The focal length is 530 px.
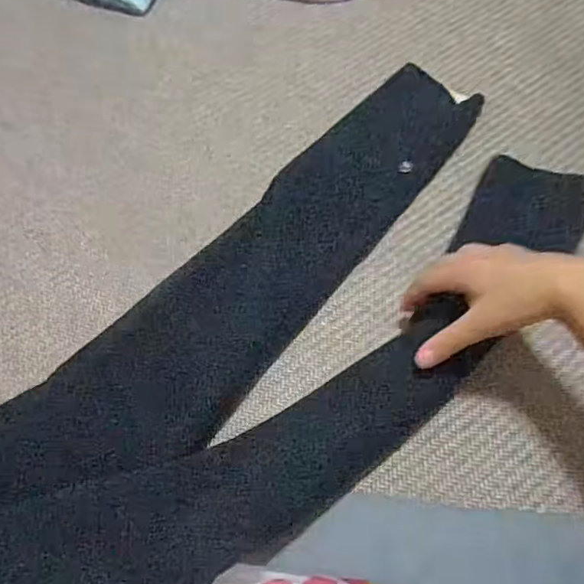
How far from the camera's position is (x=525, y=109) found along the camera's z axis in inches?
23.50

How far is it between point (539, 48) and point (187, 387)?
51.7 cm

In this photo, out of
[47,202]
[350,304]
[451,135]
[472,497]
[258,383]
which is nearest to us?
[472,497]

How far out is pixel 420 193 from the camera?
1.731 ft

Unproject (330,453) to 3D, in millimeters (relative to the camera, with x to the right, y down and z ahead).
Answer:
(26, 118, 373)

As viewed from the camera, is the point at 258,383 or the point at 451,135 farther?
the point at 451,135

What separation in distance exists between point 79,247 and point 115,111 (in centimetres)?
18.0

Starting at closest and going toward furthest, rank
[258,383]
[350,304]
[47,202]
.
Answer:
[258,383], [350,304], [47,202]

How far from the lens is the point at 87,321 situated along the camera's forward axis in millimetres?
439

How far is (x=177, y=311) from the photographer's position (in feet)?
1.407

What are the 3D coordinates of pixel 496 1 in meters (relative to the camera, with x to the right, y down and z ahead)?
(0.216, -0.303, 0.702)

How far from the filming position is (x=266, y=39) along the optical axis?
0.659 meters

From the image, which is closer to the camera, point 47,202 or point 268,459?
point 268,459

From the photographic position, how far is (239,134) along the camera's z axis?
1.871 feet

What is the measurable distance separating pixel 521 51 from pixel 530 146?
138 mm

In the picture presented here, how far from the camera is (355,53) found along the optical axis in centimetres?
65.0

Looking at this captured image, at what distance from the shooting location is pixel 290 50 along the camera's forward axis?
65.1 cm

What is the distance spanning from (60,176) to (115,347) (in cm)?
21.7

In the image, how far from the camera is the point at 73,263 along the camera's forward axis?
18.55 inches

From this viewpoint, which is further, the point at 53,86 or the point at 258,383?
the point at 53,86

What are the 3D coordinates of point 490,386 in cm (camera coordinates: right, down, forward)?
(14.3, 7.5, 40.9)

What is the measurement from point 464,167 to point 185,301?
294 millimetres

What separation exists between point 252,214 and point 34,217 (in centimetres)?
20.7
